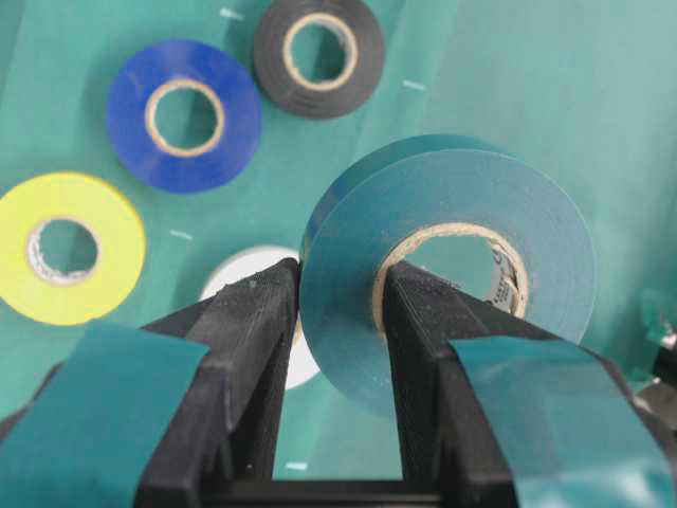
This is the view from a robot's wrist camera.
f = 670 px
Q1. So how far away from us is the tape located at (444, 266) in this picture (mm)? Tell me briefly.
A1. From the lens, the tape located at (444, 266) is about 401 mm away.

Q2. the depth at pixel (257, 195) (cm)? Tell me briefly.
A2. The camera sees pixel (257, 195) at a depth of 36.9 cm.

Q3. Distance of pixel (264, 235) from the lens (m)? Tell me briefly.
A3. The distance between the lens and pixel (264, 235) is 0.374 m.

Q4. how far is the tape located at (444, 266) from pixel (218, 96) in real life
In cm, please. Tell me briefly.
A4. The estimated distance from the tape located at (444, 266) to pixel (218, 96) is 16.4 cm.

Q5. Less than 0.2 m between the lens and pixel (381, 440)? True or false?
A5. False

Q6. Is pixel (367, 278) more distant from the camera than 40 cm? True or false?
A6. False

